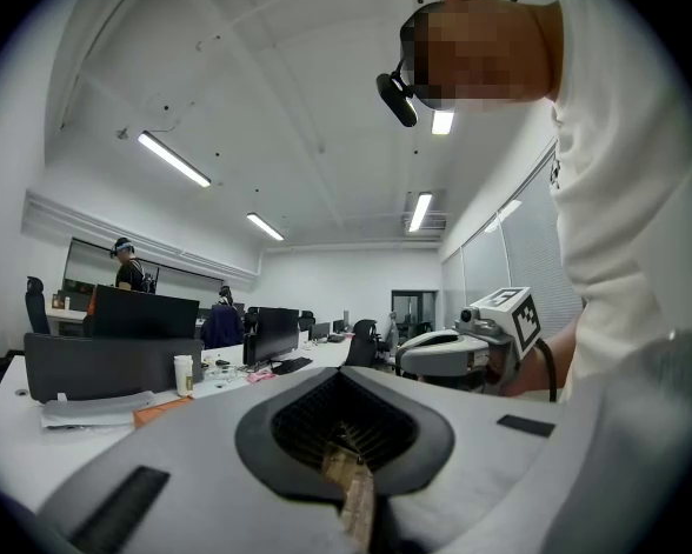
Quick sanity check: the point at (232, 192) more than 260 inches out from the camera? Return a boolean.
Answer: False
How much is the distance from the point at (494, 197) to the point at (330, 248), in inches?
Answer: 142.0 inches
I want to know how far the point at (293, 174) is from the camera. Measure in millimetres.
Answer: 2874 millimetres
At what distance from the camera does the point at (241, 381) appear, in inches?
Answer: 35.5 inches
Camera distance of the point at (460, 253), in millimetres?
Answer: 2943 millimetres
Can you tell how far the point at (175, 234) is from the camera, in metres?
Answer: 2.617 metres
